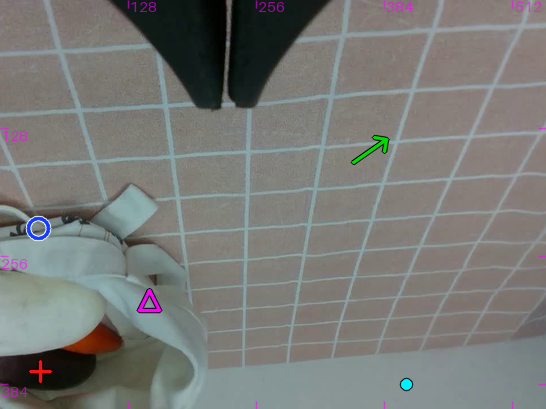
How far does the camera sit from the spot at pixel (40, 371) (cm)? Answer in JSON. {"value_cm": 39.6}
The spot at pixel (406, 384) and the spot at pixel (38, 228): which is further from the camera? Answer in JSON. {"value": "spot at pixel (406, 384)"}
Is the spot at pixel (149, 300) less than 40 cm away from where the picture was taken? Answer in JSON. {"value": true}
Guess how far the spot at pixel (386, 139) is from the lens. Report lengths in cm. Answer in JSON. {"value_cm": 32.7}
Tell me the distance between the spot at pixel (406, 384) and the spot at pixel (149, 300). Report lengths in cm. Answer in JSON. {"value_cm": 35.9}
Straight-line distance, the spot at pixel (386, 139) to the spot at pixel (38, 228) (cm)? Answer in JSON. {"value_cm": 22.5}
